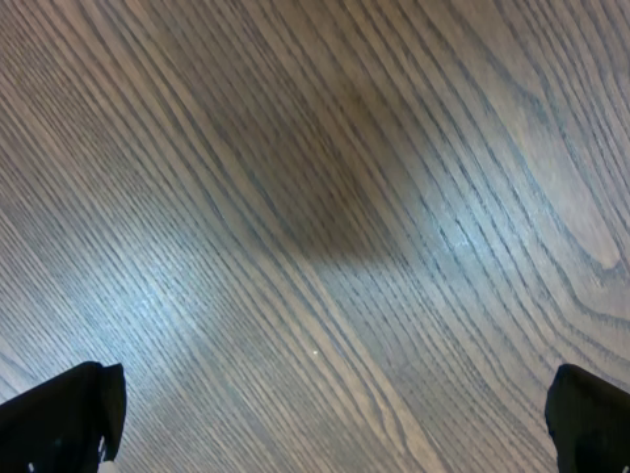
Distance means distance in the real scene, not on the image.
- Next, the distance between the point at (277, 176) and the point at (143, 317).
- around 10.1 centimeters
- Which of the point at (74, 335) and the point at (326, 40) is at the front, depth-wise?
- the point at (326, 40)
- Say the depth of the point at (395, 242).
- around 20.0 centimeters
- How far is the point at (277, 176) from me, looking through this camera?
- around 19.6 centimeters
- From where this photo was taken, how far away is the point at (557, 160)?
- around 18.6 centimeters
- Using depth, how far is the point at (74, 335) from the point at (326, 40)?
- around 19.3 centimeters
- From this vantage point, how far off is the point at (143, 317)?
- around 21.8 centimeters
- What's the as-the-crow-flies distance from the point at (582, 200) to the point at (557, 160)?
- around 2.2 centimeters
